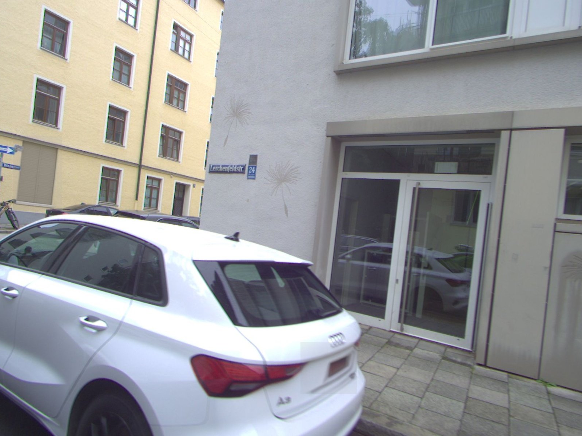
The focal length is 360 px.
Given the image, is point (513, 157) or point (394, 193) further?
point (394, 193)

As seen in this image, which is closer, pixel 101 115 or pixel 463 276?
pixel 463 276

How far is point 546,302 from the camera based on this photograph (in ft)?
13.5

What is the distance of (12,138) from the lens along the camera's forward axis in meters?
16.0

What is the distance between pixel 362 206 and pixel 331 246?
1.54 metres

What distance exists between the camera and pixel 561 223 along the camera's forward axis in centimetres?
431

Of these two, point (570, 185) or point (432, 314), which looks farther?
point (432, 314)

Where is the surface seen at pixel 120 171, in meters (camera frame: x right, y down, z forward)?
(-9.82, -2.58, 20.63)

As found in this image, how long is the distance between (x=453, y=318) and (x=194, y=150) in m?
22.0

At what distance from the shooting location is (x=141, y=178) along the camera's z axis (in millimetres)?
21713

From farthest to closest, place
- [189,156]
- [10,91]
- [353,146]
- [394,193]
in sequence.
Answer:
[189,156]
[10,91]
[394,193]
[353,146]

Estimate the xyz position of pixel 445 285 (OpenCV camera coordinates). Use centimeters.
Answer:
(320, 134, 745)

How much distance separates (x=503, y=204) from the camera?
14.6 feet

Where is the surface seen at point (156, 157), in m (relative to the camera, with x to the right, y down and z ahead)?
(-8.44, -3.63, 22.52)

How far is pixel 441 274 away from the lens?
7.68 meters

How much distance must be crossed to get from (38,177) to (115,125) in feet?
17.2

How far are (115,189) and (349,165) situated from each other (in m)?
18.3

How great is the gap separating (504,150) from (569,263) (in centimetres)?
146

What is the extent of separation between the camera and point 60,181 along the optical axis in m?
17.9

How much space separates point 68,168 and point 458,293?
1861 cm

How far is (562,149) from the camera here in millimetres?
4161

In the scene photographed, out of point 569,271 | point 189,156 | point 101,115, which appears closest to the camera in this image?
point 569,271

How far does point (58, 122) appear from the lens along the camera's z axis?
58.0ft
